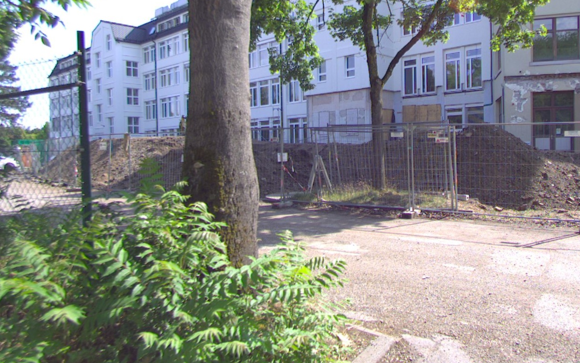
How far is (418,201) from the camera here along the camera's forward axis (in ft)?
34.9

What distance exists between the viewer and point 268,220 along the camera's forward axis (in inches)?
379

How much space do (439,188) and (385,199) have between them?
2361 mm

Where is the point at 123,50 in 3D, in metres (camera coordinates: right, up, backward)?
(-23.86, 18.20, -67.45)

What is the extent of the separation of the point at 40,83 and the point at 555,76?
27.6m

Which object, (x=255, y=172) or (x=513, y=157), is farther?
(x=255, y=172)

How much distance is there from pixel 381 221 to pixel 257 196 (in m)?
5.43

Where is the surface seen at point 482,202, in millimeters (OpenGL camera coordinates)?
(4875, -513, -11286)

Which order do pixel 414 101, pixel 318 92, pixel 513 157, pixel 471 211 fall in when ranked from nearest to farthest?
pixel 471 211 → pixel 513 157 → pixel 414 101 → pixel 318 92

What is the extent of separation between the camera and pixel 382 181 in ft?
45.2

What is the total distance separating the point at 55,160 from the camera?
3394mm

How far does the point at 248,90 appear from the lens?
5163 centimetres

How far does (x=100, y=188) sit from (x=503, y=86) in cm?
2817

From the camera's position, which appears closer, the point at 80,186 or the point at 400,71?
the point at 80,186

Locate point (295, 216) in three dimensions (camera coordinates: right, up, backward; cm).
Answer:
(13, -72, -1000)

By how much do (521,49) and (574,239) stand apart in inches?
835

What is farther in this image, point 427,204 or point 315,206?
point 315,206

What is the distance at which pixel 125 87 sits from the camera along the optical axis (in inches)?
2871

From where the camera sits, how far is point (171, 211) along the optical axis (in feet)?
35.9

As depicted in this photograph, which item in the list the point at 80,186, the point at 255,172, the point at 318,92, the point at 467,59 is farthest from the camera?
the point at 318,92

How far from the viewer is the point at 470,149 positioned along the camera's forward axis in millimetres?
13213

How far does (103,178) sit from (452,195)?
8.31 metres

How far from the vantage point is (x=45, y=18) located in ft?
10.8
